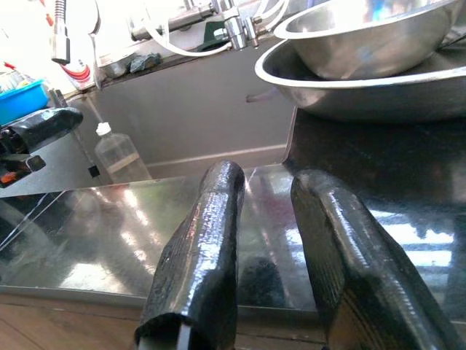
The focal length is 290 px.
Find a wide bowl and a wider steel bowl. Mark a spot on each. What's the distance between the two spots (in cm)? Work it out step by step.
Wide bowl: pixel (427, 94), depth ≈ 11.9 cm
Wider steel bowl: pixel (346, 39), depth ≈ 16.4 cm
Offset across the image ≈ 4.5 cm
Depth offset = 16.4 - 11.9 = 4.5 cm
Distance = sqrt(offset across the image^2 + depth offset^2) = sqrt(4.5^2 + 4.5^2) = 6.4 cm
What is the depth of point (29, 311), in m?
0.163
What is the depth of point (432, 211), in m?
0.110
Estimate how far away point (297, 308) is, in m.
0.087
